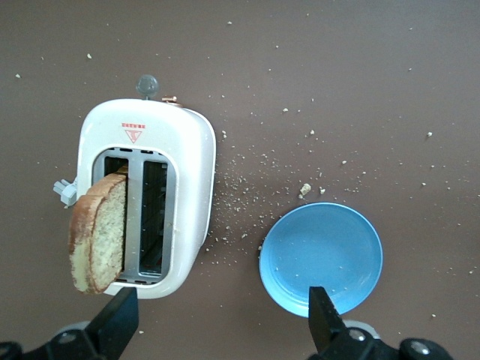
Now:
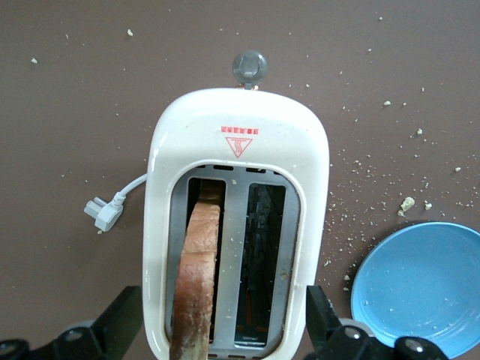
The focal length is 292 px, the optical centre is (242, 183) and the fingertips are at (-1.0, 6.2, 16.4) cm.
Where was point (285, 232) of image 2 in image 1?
[168, 194]
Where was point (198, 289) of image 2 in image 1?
[86, 212]
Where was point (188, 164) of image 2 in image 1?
[102, 147]
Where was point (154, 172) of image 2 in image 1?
[82, 152]
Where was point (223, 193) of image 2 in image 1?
[127, 167]
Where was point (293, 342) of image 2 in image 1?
[177, 272]
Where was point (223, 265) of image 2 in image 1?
[129, 215]
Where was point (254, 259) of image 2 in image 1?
[159, 217]
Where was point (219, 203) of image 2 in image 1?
[126, 174]
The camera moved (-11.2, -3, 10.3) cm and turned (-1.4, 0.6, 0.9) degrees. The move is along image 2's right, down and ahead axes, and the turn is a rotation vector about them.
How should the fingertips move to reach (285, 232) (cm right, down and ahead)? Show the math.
Same point in image 1: (168, 194)
Lens distortion: small
With the camera's turn undone = (168, 194) rotated by (1.4, -0.6, -0.9) degrees = (165, 188)
Disparity in x = 165 - 285 = -120 px
Pixels from centre = 165 - 242 = -77 px
Depth = (focal length × move right - pixels from centre × move ahead) / disparity = (292 × (-11.2) - (-77) × 10.3) / (-120) = (-3270.4 - (-793.1)) / (-120) = -2477.3 / (-120) = 20.6 cm
Right of the camera = (x - centre x) × depth / focal length = (285 - 242) × 20.6 / 292 = 3.0 cm
Down from the camera = (y - centre y) × depth / focal length = (232 - 183) × 20.6 / 292 = 3.5 cm
Offset = (right, down, depth) - fingertips = (3.0, 3.5, 20.6) - (-1.0, 6.2, 16.4) = (4.0, -2.7, 4.2) cm
If I closed now, would that point be between the fingertips? no
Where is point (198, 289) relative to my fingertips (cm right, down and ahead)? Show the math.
Same point in image 1: (86, 212)
Lens distortion: small
With the camera's turn undone = (86, 212) rotated by (1.4, -0.6, -0.9) degrees = (83, 207)
Disparity in x = 83 - 198 = -115 px
Pixels from centre = 83 - 242 = -159 px
Depth = (focal length × move right - pixels from centre × move ahead) / disparity = (292 × (-11.2) - (-159) × 10.3) / (-115) = (-3270.4 - (-1637.7)) / (-115) = -1632.7 / (-115) = 14.2 cm
Right of the camera = (x - centre x) × depth / focal length = (198 - 242) × 14.2 / 292 = -2.1 cm
Down from the camera = (y - centre y) × depth / focal length = (289 - 183) × 14.2 / 292 = 5.2 cm
Offset = (right, down, depth) - fingertips = (-2.1, 5.2, 14.2) - (-1.0, 6.2, 16.4) = (-1.1, -1.0, -2.2) cm
If I closed now, would that point be between the fingertips? maybe
